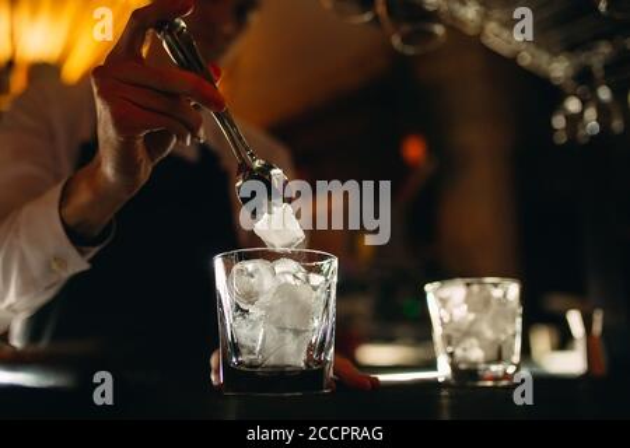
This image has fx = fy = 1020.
[INFO] estimated width of the second glass seen at (476, 329): 7.9 centimetres
[INFO] depth of the second glass seen at (476, 329): 75.6 centimetres
[INFO] the shirt cuff seen at (55, 237) width (real): 6.5 centimetres
